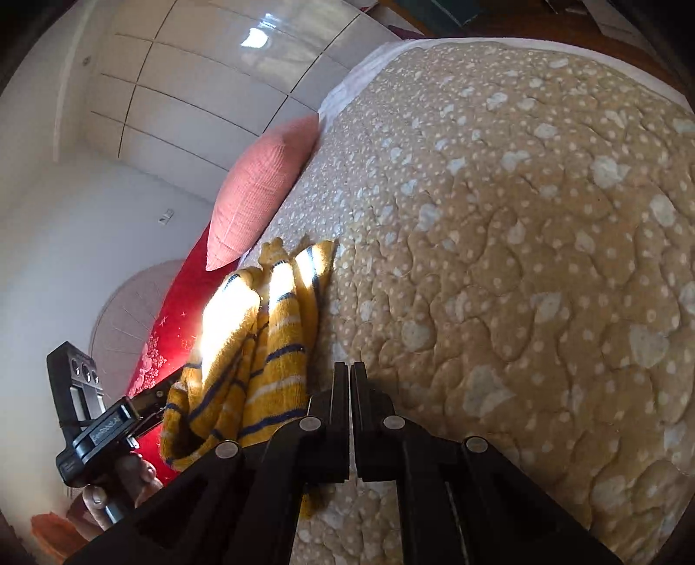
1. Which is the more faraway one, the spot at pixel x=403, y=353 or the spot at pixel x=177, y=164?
spot at pixel x=177, y=164
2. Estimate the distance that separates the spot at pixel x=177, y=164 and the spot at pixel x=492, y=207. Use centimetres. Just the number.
264.9
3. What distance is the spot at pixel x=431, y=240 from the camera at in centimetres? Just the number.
12.7
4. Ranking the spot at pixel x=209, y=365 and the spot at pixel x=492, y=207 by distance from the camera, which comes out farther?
spot at pixel x=209, y=365
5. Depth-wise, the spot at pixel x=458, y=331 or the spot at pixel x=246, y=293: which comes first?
spot at pixel x=458, y=331
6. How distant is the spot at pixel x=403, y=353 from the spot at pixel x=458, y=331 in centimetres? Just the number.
3.0
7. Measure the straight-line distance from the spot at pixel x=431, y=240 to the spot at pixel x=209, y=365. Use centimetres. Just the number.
15.7
